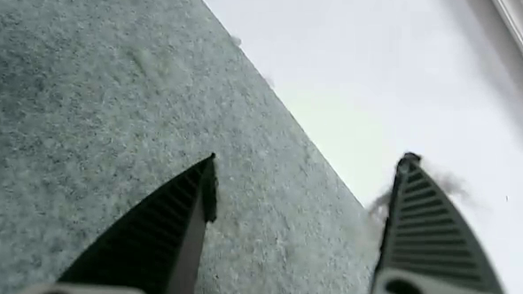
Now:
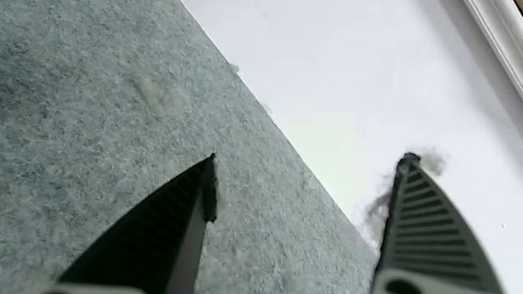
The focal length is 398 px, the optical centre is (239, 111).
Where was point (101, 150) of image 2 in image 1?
[100, 123]
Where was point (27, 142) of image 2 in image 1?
[24, 115]
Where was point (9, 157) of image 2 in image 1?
[5, 130]
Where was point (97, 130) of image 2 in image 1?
[95, 103]
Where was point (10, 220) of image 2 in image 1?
[8, 194]
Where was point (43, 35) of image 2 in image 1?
[37, 6]
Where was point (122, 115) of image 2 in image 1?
[121, 88]
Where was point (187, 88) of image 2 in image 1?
[187, 61]
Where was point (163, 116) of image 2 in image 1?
[163, 89]
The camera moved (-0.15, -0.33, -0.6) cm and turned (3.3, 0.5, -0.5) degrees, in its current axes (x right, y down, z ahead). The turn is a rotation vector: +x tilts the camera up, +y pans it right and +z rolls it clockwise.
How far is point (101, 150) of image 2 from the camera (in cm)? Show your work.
Same point in image 1: (100, 123)
Lens distortion: small
Without the rotation = (100, 123) rotated by (-3.3, -0.5, 0.5) degrees = (95, 145)
Disparity in x = 95 − 101 = -6 px, too small to triangulate
Depth ≈ 25.5 cm
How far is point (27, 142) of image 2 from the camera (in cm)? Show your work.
Same point in image 1: (24, 115)
Lens distortion: small
Without the rotation = (24, 115) rotated by (-3.3, -0.5, 0.5) degrees = (19, 136)
Disparity in x = 19 − 27 = -8 px, too small to triangulate
Depth ≈ 21.6 cm
